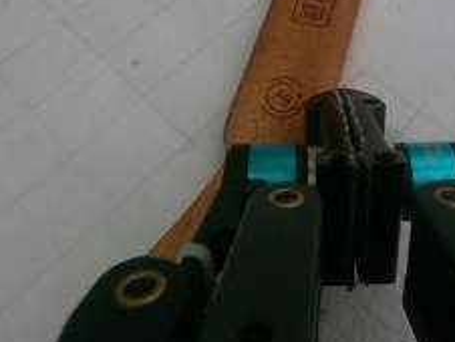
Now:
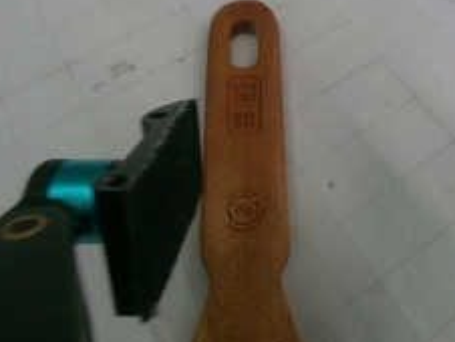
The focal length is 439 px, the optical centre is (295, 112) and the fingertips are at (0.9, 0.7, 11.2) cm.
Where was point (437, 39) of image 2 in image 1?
out of view
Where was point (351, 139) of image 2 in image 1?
[154, 16]
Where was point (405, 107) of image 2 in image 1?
out of view
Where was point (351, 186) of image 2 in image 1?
[156, 59]
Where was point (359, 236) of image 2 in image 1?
[167, 103]
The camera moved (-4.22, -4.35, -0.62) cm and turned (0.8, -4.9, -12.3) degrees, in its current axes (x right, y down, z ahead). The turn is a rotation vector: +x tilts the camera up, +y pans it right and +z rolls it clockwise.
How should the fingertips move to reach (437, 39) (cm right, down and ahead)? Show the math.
Match in image 1: out of view, so can't triangulate
Depth ≈ 16.1 cm
Right of the camera = (x − centre x) × depth / focal length = (437 − 295) × 16.1 / 439 = 5.2 cm
Down from the camera = (y − centre y) × depth / focal length = (39 − 112) × 16.1 / 439 = -2.7 cm
Offset = (right, down, depth) − fingertips = (5.2, -2.7, 16.1) − (0.9, 0.7, 11.2) = (4.3, -3.4, 4.9) cm
Would the fingertips close on that exact spot? no
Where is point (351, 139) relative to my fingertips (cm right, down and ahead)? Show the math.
Match in image 1: (154, 16)
Lens distortion: small
Without the rotation = (154, 16) rotated by (-0.8, 4.9, 12.3) degrees = (217, 1)
Shift in y = 1 − 139 = -138 px
Pixels from centre = 1 − 112 = -111 px
Depth = (focal length × move down − pixels from centre × move ahead) / shift = (439 × (-4.35) − (-111) × (-0.62)) / (-138) = (-1909.65 − 68.82) / (-138) = -1978.47 / (-138) = 14.3 cm
Right of the camera = (x − centre x) × depth / focal length = (351 − 295) × 14.3 / 439 = 1.8 cm
Down from the camera = (y − centre y) × depth / focal length = (139 − 112) × 14.3 / 439 = 0.9 cm
Offset = (right, down, depth) − fingertips = (1.8, 0.9, 14.3) − (0.9, 0.7, 11.2) = (0.9, 0.2, 3.1) cm
Would the fingertips close on that exact spot? no
